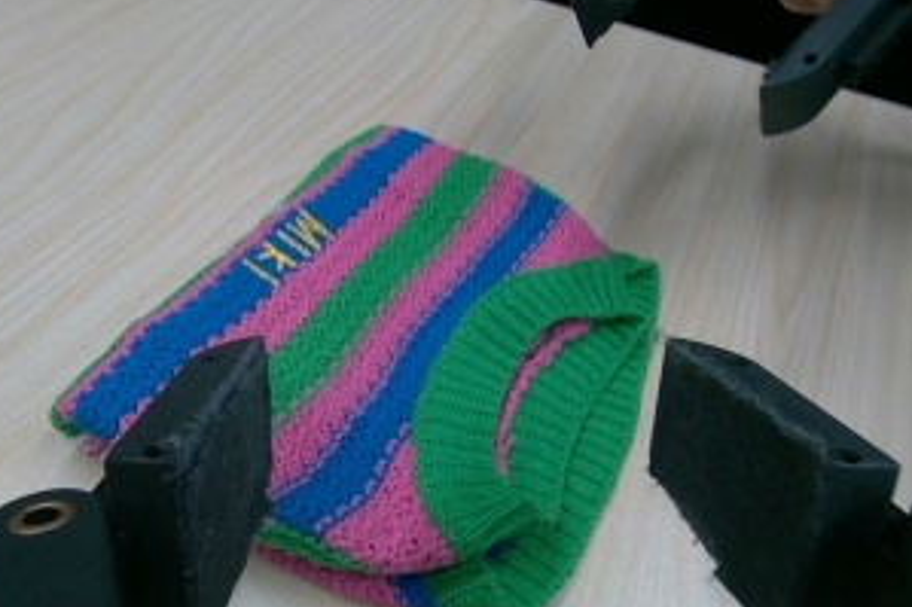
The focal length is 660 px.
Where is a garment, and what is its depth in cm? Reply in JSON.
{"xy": [401, 355], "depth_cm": 19.3}
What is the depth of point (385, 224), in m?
0.23
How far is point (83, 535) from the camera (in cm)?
6.4
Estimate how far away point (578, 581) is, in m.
0.17
